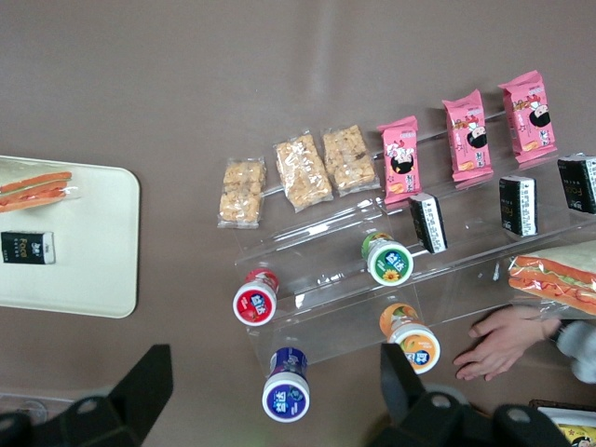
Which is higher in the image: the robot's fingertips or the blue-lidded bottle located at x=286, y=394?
the robot's fingertips

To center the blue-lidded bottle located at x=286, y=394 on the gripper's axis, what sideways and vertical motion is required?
10 millimeters to the left, then 173 millimeters down

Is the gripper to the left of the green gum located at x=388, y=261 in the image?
yep

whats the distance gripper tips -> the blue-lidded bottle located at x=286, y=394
291 millimeters

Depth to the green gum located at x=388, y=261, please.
451 millimeters

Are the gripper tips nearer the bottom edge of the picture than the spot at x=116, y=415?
nope

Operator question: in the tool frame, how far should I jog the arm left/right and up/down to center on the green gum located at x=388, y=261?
117 millimeters to the right, then 31 millimeters down

